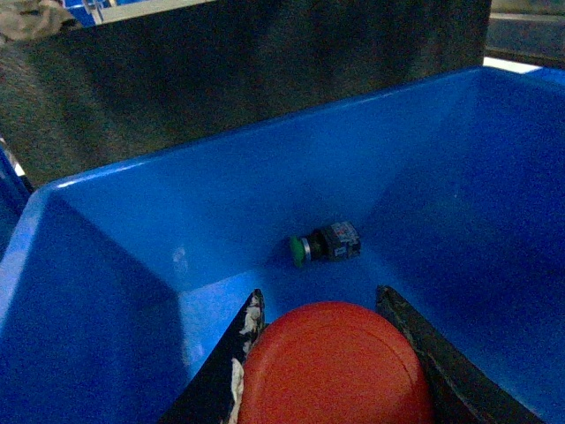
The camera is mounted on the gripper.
The green button seen at (324, 245) is how far from the camera? Answer in inches. Answer: approx. 15.3 inches
The spot at pixel (259, 153) — depth? Answer in inches. Answer: approx. 13.0 inches
At what distance from the camera does the blue bin seen at (132, 221) appear? Answer in inches. Answer: approx. 12.7 inches
